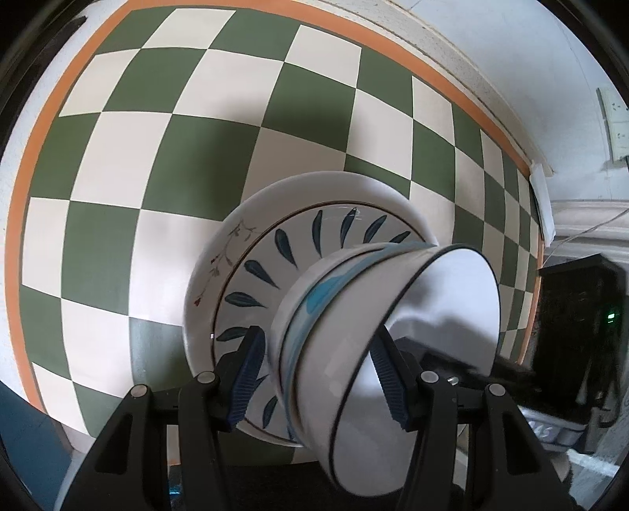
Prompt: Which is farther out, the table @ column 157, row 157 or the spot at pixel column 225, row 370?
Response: the table @ column 157, row 157

